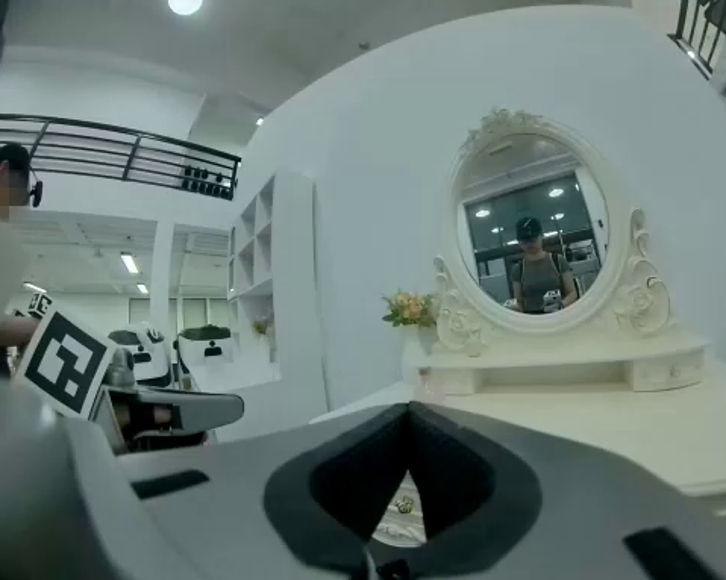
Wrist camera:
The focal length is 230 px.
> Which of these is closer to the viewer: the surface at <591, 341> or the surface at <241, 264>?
The surface at <591, 341>.
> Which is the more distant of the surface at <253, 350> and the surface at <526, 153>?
The surface at <253, 350>.
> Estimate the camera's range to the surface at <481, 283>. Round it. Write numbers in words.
Sixty-three centimetres.
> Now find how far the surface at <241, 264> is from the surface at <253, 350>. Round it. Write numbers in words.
Sixty-three centimetres.
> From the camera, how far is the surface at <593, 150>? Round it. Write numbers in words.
Thirty-six centimetres.
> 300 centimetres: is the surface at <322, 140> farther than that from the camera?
No.
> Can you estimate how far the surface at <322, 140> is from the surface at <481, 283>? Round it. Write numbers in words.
One hundred forty-two centimetres.
